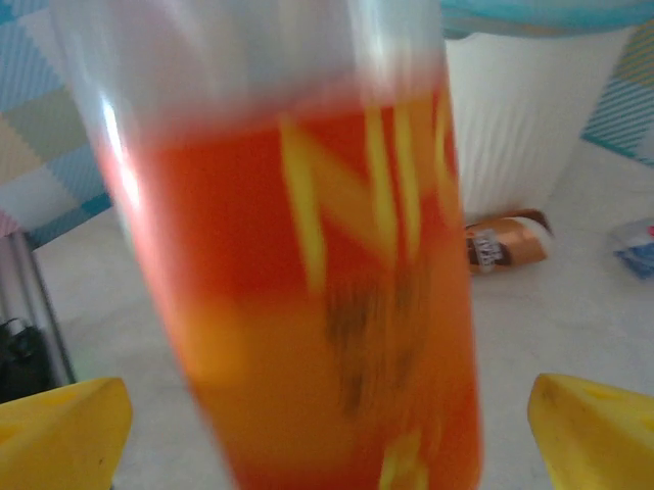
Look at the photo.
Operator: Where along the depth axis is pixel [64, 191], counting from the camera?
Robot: About 63.2 cm from the camera.
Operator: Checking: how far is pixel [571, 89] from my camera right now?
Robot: Somewhere near 32.6 cm.
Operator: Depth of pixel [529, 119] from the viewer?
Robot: Pixel [529, 119] sits about 34.6 cm away.
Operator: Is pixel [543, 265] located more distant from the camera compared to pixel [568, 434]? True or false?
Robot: True
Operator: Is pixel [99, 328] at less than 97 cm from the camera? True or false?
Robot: True
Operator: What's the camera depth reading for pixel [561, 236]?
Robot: 46.6 cm, roughly.
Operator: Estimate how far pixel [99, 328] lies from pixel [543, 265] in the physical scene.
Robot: It's about 52.3 cm.
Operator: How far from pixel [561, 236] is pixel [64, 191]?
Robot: About 71.2 cm, straight-line.
